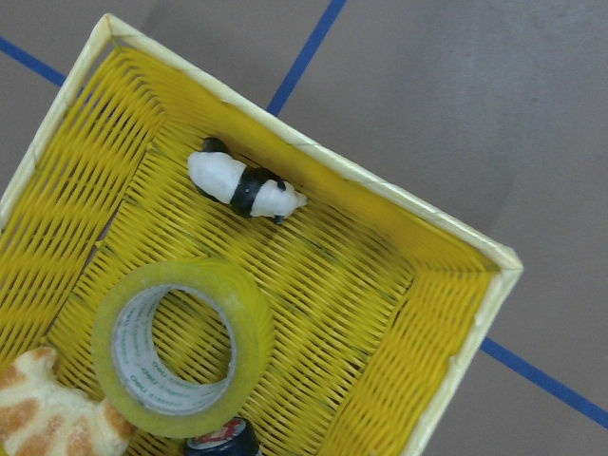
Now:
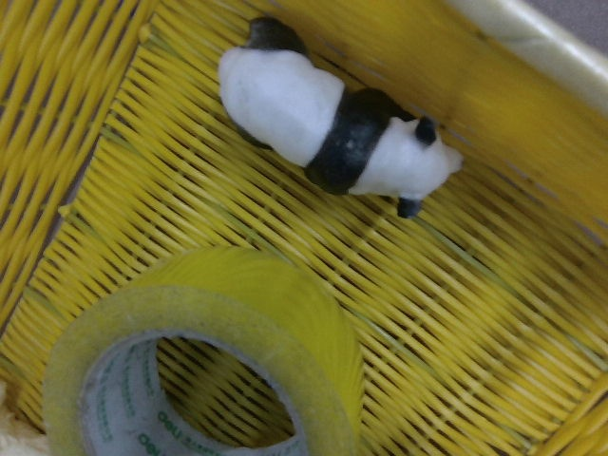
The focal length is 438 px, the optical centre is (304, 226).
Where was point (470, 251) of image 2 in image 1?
[323, 249]
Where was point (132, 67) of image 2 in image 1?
[142, 163]
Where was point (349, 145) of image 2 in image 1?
[246, 191]
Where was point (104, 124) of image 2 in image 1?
[125, 194]
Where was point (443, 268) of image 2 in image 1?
[311, 259]
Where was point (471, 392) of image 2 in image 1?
[333, 328]
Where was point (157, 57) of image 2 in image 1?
[155, 158]
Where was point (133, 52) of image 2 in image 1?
[142, 156]
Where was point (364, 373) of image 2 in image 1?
[274, 325]
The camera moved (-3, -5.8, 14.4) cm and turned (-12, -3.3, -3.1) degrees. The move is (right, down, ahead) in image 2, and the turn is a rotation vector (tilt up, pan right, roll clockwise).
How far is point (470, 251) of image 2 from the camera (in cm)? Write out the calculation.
Match in image 1: (323, 249)
Lens distortion: small
Without the rotation = (323, 249) rotated by (12, 3.3, 3.1) degrees = (350, 158)
Parallax in x = 350 − 470 = -120 px
Pixels from centre = 350 − 304 = 46 px
Depth = (focal length × move right − pixels from centre × move ahead) / parallax = (438 × (-3) − 46 × 14.4) / (-120) = (-1314 − 662.4) / (-120) = -1976.4 / (-120) = 16.5 cm
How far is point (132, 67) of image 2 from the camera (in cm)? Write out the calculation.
Match in image 1: (142, 163)
Lens distortion: small
Without the rotation = (142, 163) rotated by (12, 3.3, 3.1) degrees = (168, 59)
Parallax in x = 168 − 132 = 36 px
Pixels from centre = 168 − 304 = -136 px
Depth = (focal length × move right − pixels from centre × move ahead) / parallax = (438 × (-3) − (-136) × 14.4) / 36 = (-1314 − (-1958.4)) / 36 = 644.4 / 36 = 17.9 cm
